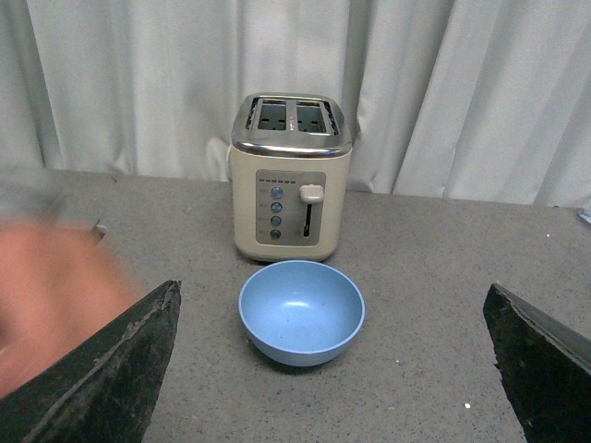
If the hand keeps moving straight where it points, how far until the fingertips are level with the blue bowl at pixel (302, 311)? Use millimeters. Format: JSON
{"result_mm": 258}
